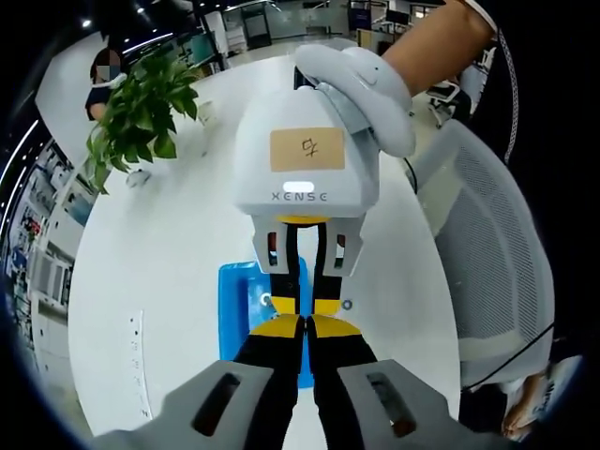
farther from camera: the point at (x=248, y=118) or the container near (x=238, y=309)?
(1) the point at (x=248, y=118)
(2) the container near (x=238, y=309)
Answer:
2
For the log: distance between the container near (x=238, y=309) and the point at (x=427, y=125)?
(1) 1457 mm
(2) 589 mm
(3) 2291 mm
(4) 927 mm
Answer:
3
What's the depth of the point at (x=308, y=106) in this frame?
(1) 65 mm
(2) 109 mm
Answer:
1
camera to the point at (x=427, y=125) distance pls
(1) 2456 mm
(2) 1606 mm
Answer:
2
